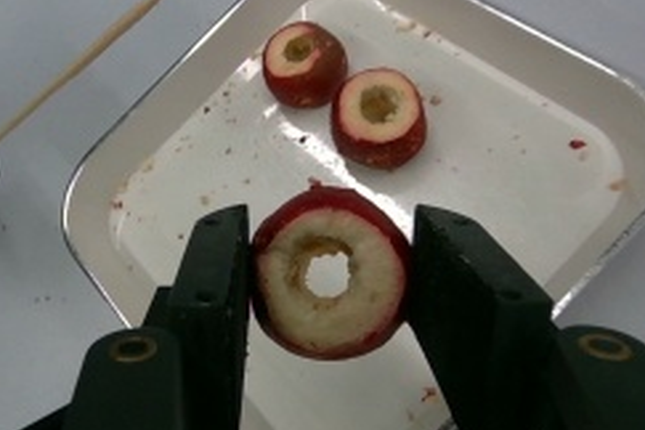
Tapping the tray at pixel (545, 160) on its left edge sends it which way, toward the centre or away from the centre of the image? away from the centre
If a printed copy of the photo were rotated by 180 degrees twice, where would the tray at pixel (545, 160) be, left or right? right
